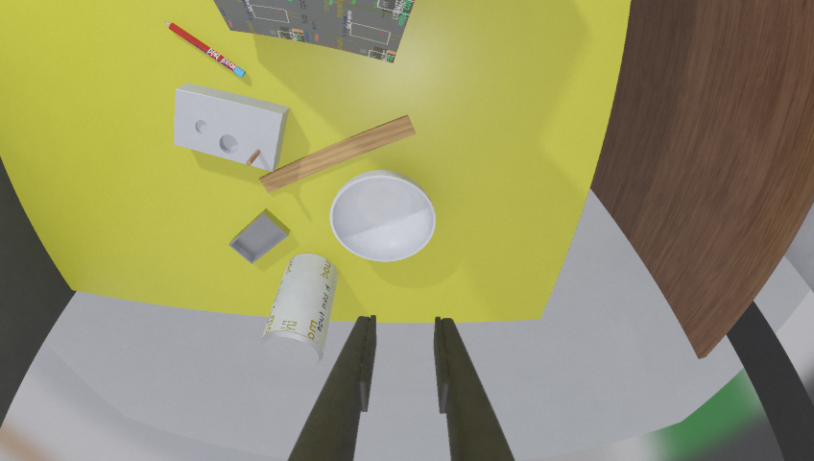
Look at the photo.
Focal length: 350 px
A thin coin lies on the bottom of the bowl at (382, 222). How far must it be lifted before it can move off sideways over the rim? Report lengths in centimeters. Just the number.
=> 3.1
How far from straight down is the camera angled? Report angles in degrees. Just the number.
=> 38
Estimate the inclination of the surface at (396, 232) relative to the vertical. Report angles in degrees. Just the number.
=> 56
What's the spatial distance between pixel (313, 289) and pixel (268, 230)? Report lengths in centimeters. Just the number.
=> 9.0
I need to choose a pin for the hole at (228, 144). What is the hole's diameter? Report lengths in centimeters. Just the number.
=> 2.1
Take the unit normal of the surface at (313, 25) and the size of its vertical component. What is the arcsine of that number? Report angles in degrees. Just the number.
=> 37
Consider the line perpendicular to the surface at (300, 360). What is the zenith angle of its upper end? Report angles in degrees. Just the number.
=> 0
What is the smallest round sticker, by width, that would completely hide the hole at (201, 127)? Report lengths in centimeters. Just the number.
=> 1.5
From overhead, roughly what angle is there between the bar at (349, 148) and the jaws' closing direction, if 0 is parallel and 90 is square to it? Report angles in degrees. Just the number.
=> 23
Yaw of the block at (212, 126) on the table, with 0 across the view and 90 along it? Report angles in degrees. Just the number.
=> 20
